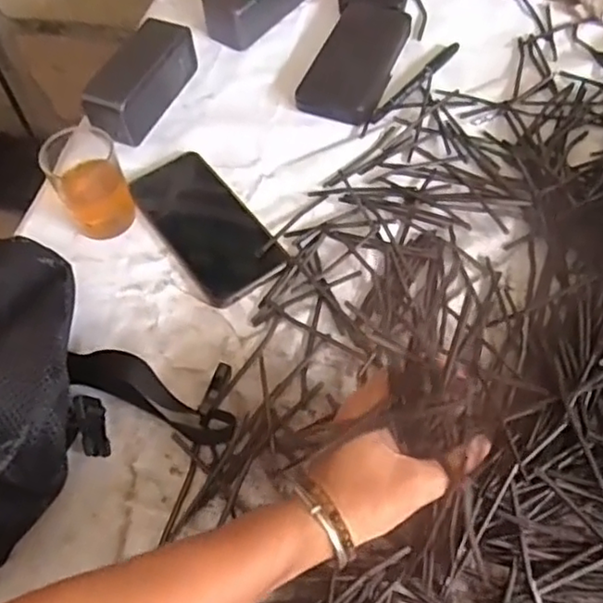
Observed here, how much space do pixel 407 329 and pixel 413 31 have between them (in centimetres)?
37.7

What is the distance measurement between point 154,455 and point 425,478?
0.20m

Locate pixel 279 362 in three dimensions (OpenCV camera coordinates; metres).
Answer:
(-0.017, 0.046, 0.487)

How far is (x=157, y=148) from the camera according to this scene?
0.62m

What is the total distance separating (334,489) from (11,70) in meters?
1.27

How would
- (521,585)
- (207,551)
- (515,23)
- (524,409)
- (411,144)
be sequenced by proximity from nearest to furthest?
1. (207,551)
2. (521,585)
3. (524,409)
4. (411,144)
5. (515,23)

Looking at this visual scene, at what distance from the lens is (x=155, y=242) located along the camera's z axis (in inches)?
22.29

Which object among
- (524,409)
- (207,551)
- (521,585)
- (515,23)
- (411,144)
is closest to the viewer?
(207,551)

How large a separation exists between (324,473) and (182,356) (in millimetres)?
182

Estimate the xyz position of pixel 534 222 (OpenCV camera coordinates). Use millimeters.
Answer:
(198, -67, 539)

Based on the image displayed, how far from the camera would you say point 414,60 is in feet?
2.20

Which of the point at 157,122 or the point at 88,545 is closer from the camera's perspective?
the point at 88,545

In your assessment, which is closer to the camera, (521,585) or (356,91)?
(521,585)

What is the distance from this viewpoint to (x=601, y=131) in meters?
0.58

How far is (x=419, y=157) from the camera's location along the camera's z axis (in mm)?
597

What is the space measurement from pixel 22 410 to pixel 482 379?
0.31 metres

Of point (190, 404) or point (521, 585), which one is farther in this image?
point (190, 404)

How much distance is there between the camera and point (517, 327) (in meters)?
0.49

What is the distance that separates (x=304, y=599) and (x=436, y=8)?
24.39 inches

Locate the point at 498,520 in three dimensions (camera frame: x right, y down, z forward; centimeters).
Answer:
(12.7, 14.1, 41.2)

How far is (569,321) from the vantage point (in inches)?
19.15

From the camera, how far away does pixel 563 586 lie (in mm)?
394

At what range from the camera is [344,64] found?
2.113ft
